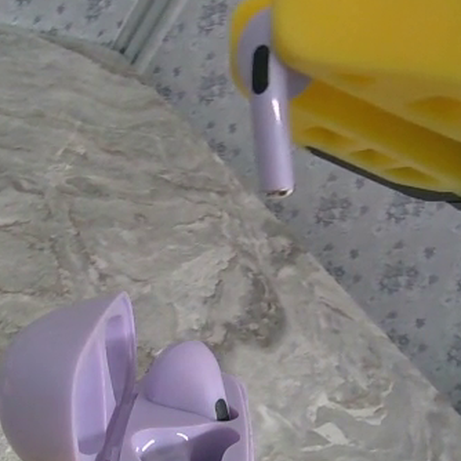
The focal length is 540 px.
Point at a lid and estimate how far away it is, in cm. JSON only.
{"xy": [66, 380], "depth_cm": 6.8}
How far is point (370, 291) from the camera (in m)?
0.681
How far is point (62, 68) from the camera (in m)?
0.571
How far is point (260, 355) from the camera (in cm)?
43.5
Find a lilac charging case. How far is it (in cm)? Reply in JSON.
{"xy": [87, 425], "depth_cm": 7.5}
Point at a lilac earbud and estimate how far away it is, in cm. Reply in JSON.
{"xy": [272, 83], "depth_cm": 8.7}
